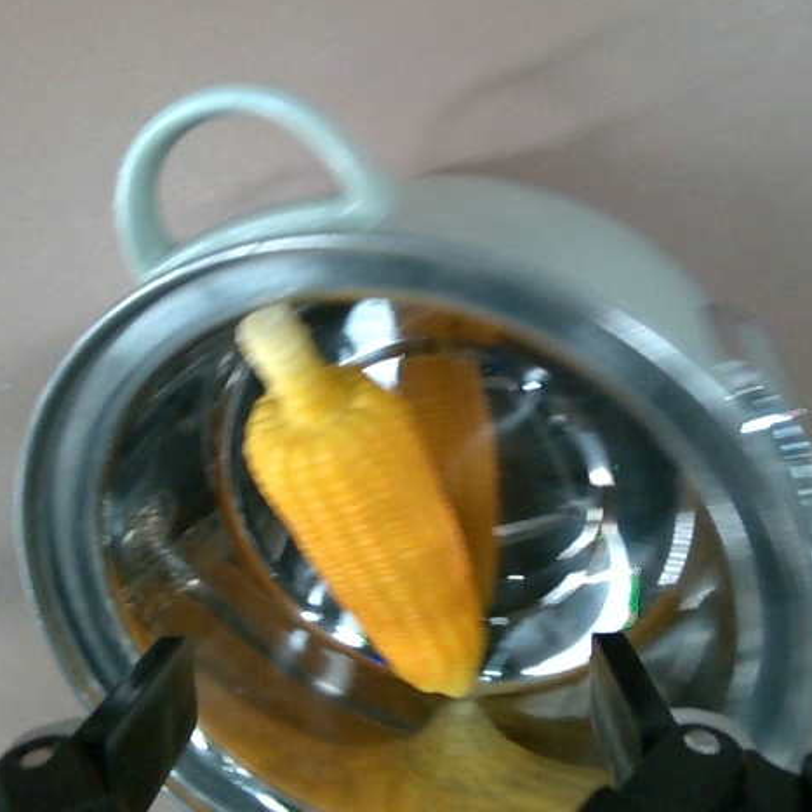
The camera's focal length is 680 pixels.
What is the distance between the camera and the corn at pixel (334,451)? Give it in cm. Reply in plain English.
From where the picture was taken, the corn at pixel (334,451) is about 20 cm away.
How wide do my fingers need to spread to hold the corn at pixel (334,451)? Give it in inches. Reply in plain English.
The corn at pixel (334,451) has a width of 2 in.
